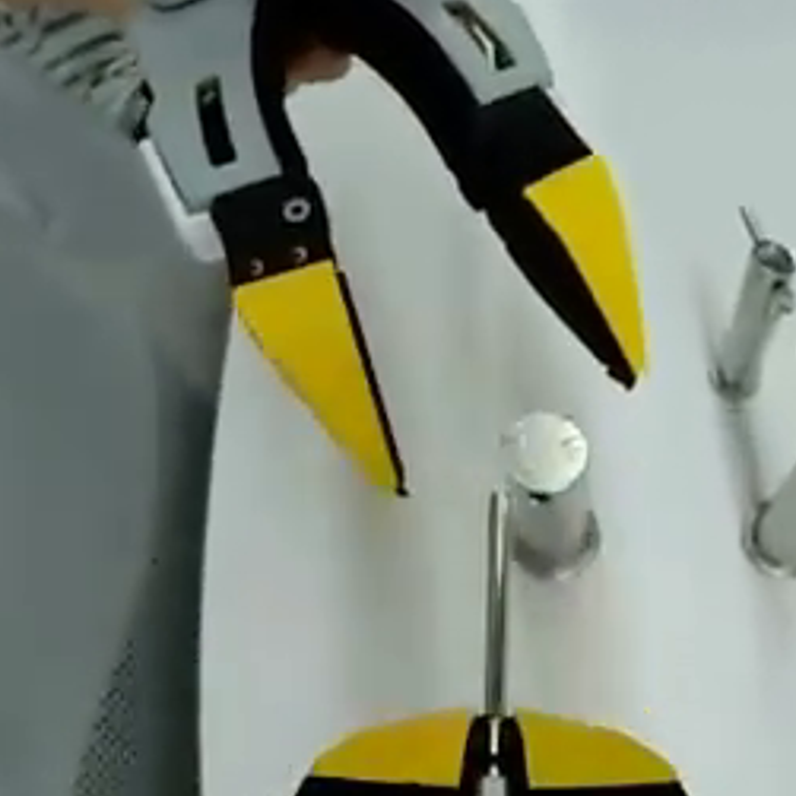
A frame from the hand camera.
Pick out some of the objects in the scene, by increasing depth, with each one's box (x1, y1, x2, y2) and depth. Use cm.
1. silver metal cylinder: [504, 412, 599, 577]; 15.6 cm
2. silver metal cylinder: [710, 232, 796, 400]; 16.5 cm

